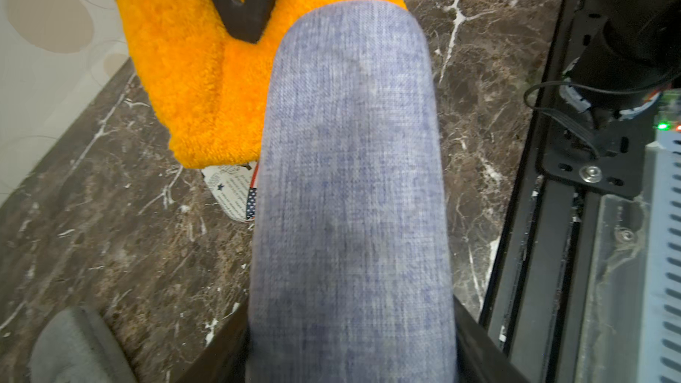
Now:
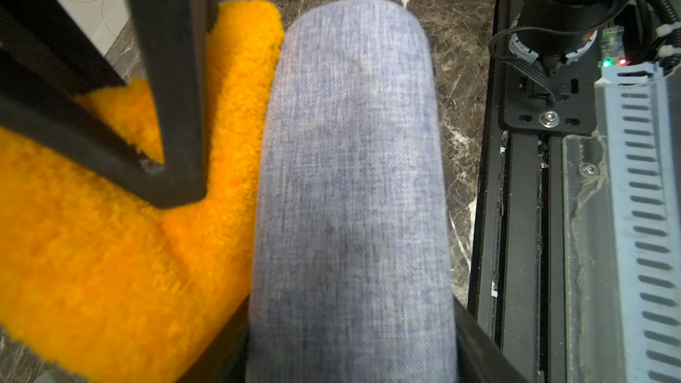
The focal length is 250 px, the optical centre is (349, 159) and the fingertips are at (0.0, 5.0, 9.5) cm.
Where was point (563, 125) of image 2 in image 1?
[605, 183]
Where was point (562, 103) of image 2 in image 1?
[607, 160]
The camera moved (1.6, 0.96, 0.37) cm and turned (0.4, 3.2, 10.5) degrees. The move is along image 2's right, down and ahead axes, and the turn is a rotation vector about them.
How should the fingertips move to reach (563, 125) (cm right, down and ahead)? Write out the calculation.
Match in image 1: (605, 183)
Lens distortion: small
Without the rotation = (605, 183) rotated by (-0.4, -3.2, -10.5) degrees = (578, 140)
Shift in x = 578 − 563 = 15 px
Pixels from centre = 578 − 349 = 229 px
Depth = (focal length × move right − pixels from centre × move ahead) / shift = (250 × 1.6 − 229 × 0.37) / 15 = (400 − 84.73) / 15 = 315.27 / 15 = 21.0 cm
Right of the camera ≈ 18.0 cm
Down from the camera ≈ -2.7 cm
From the fingertips = (right, down, depth) − fingertips = (18.0, -2.7, 21.0) − (0.0, 5.0, 9.5) = (18.0, -7.7, 11.5) cm
Between the fingers? no
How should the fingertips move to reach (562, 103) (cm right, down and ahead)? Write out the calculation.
Match in image 1: (607, 160)
Lens distortion: small, but non-square pixels can throw off triangulation
Depth by eye ≈ 22.3 cm
Right of the camera ≈ 19.0 cm
Down from the camera ≈ -4.7 cm
From the fingertips = (right, down, depth) − fingertips = (19.0, -4.7, 22.3) − (0.0, 5.0, 9.5) = (19.0, -9.7, 12.8) cm
Between the fingers? no
